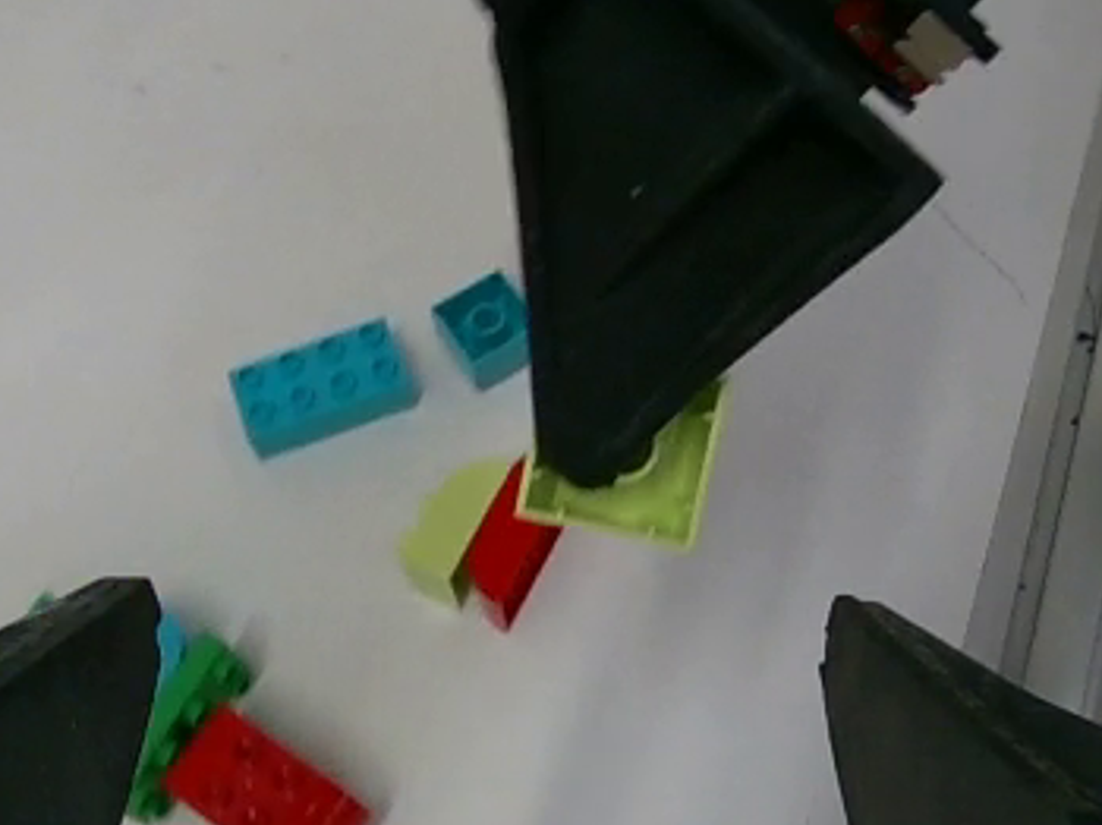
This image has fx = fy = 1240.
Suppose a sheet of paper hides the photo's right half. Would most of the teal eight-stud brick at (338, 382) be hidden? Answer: no
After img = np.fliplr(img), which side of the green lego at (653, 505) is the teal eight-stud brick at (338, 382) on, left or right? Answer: right
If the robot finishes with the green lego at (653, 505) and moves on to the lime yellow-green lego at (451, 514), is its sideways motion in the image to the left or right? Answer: left
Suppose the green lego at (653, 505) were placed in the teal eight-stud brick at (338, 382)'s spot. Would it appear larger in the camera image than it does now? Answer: no
